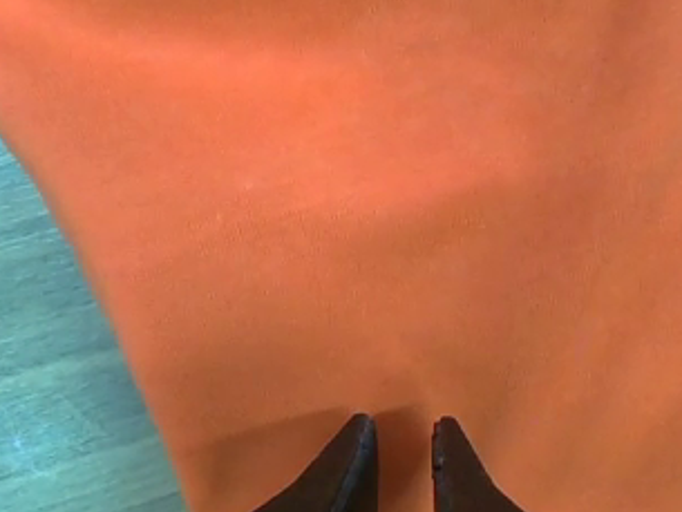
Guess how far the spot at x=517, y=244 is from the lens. Roughly 15.4 cm from the viewpoint.
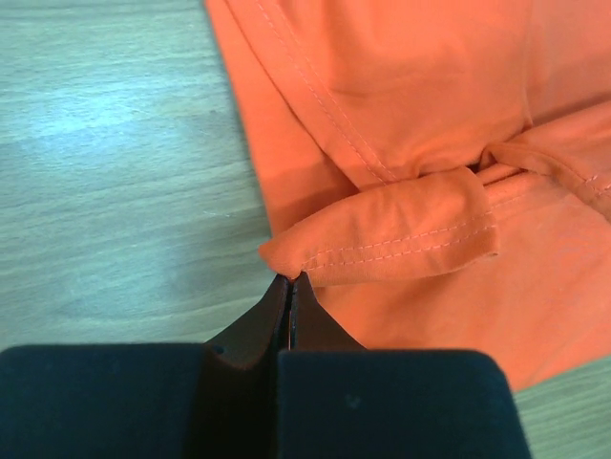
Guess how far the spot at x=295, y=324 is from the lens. Roughly 9.1 cm from the viewpoint.
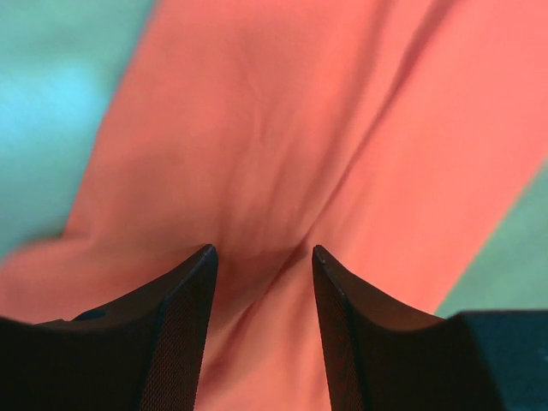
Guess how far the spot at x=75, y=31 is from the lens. Roughly 11.1 cm from the viewpoint.
